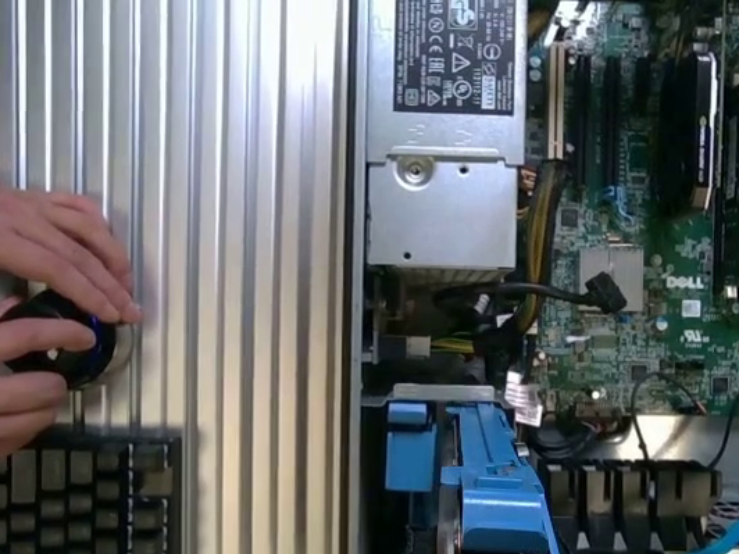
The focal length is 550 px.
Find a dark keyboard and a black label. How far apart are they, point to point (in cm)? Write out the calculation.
Dark keyboard: at (85, 503), depth ≈ 36.0 cm
Black label: at (456, 45), depth ≈ 22.6 cm
Difference in the image plane ≈ 33.6 cm
Depth difference = 36.0 - 22.6 = 13.4 cm
Distance = sqrt(difference in the image plane^2 + depth difference^2) = sqrt(33.6^2 + 13.4^2) = 36.2 cm
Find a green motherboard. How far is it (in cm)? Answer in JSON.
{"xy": [729, 304], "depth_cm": 38.0}
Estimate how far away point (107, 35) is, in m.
0.390
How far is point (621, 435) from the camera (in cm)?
39.5
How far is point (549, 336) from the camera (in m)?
0.380
